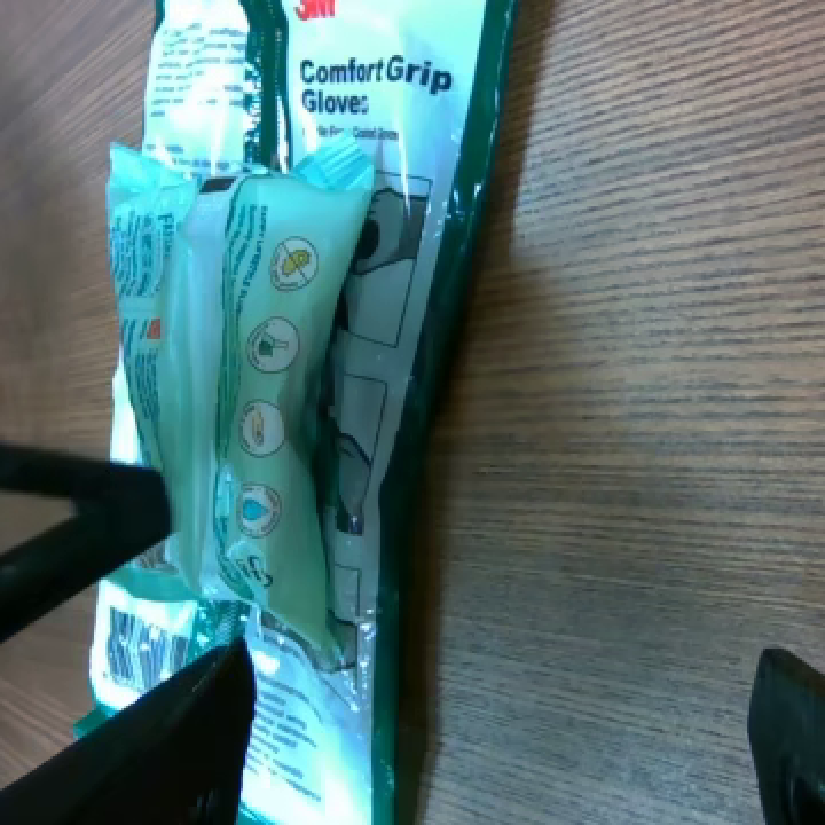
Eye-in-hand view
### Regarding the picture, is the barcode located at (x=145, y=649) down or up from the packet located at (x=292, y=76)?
Down.

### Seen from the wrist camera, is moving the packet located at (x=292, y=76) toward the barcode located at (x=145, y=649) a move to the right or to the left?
Left.

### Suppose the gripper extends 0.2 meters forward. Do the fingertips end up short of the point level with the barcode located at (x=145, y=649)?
No.

